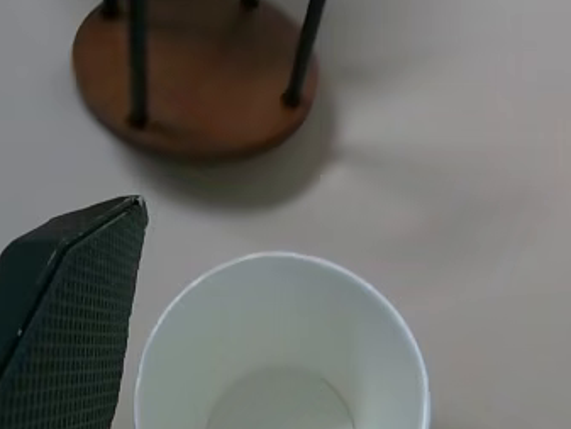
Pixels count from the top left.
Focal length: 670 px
Checking: how far is the point at <66, 77> from the point at <322, 190> in cm?
Approx. 12.8 centimetres.
Which has the larger distance to the camera, the point at <82, 111> or the point at <14, 319>?
The point at <82, 111>.
the depth at the point at <66, 77> in cm?
Approx. 30.5 centimetres.
Estimate how far from the lens the point at <507, 90> is. Report lengths in cm.
Approx. 31.6 centimetres.
What's the distance from my viewpoint to the point at <412, 112> in cm?
Approx. 30.7 centimetres.
Please tell me the depth of the point at <322, 190> as seen from the camera. Report lengths in cm.
Approx. 28.7 centimetres.
